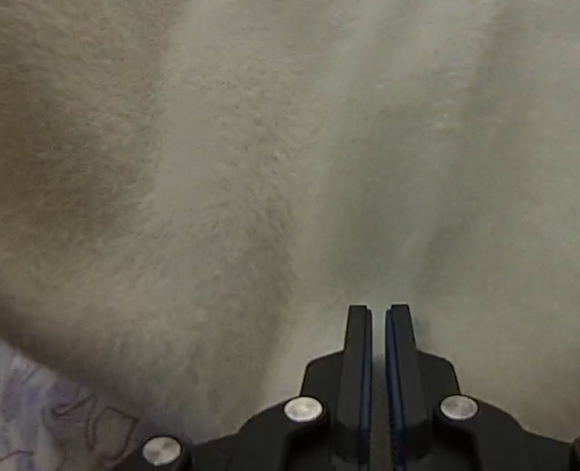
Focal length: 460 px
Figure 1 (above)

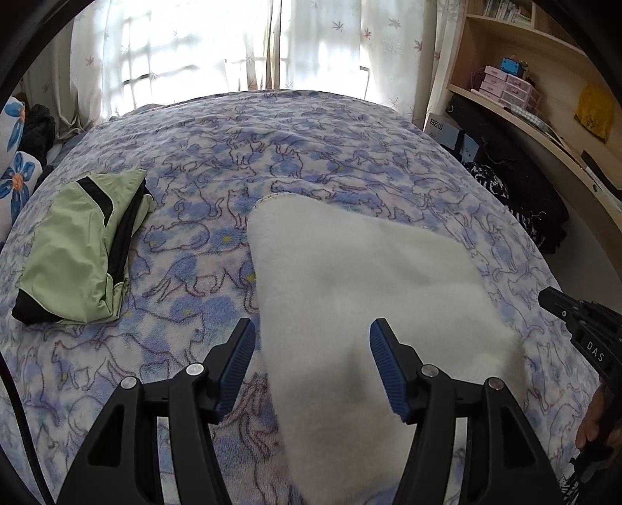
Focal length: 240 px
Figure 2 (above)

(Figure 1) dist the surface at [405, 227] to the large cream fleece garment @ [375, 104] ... 50 mm
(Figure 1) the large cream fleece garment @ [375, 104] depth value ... 157 mm
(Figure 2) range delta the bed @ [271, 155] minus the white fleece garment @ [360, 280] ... 261 mm
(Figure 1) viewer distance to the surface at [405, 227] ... 136 mm
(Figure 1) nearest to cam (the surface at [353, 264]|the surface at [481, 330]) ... the surface at [481, 330]
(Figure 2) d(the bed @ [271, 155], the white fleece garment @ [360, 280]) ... 384 mm
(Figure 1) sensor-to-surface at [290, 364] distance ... 133 mm
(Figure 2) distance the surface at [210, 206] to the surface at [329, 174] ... 239 mm
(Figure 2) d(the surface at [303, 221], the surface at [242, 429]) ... 225 mm
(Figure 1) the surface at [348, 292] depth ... 136 mm
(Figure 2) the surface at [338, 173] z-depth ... 461 mm
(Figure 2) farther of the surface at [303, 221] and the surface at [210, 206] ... the surface at [210, 206]
